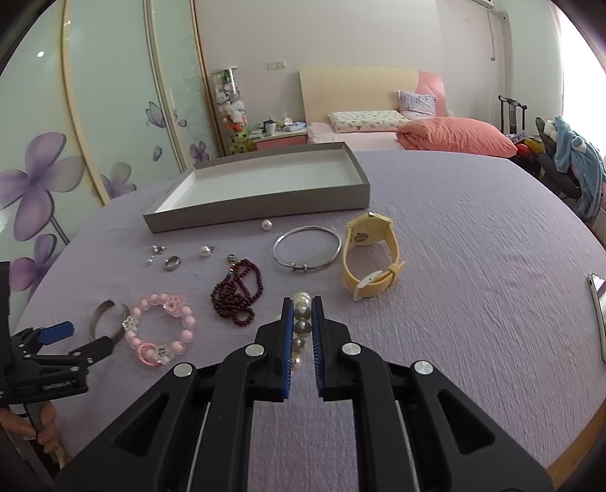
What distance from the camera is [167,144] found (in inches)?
48.96

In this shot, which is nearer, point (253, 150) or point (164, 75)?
point (164, 75)

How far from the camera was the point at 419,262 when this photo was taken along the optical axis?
206mm

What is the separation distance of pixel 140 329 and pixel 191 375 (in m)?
0.176

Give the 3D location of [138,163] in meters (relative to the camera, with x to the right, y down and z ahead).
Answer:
(-0.890, -0.445, 0.979)

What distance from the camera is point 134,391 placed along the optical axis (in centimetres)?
12.6

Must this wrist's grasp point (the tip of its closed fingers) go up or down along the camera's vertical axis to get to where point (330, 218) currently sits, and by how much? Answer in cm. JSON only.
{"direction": "up", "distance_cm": 6.9}

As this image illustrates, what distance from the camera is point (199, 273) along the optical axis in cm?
23.2

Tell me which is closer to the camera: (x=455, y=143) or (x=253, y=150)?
(x=455, y=143)

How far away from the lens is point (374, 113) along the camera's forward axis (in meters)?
1.787

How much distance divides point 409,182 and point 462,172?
14.5cm

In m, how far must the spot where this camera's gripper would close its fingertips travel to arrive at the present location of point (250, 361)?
0.065

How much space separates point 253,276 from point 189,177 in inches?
13.15

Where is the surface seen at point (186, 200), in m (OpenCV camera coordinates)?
(-0.210, -0.082, 0.382)

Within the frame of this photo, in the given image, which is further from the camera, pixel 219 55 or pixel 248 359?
pixel 219 55

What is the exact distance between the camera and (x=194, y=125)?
159.4 centimetres

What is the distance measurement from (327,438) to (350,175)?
1.137ft

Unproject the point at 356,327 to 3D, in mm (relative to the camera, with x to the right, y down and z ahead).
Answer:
(41, 62, 165)

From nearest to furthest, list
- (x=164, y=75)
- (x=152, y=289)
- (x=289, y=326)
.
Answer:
1. (x=289, y=326)
2. (x=152, y=289)
3. (x=164, y=75)

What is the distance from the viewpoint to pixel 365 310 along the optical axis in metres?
0.176

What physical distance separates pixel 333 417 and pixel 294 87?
2355 millimetres

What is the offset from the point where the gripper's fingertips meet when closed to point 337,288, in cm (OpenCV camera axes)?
(2.9, 0.0, 6.9)

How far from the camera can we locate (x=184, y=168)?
4.772 ft

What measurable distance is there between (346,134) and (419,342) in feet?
5.779

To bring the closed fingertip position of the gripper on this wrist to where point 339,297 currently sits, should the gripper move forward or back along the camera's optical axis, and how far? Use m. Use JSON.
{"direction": "forward", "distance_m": 0.060}

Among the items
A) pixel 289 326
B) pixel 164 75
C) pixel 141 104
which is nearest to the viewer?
pixel 289 326

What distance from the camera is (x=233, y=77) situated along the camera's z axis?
5.370 ft
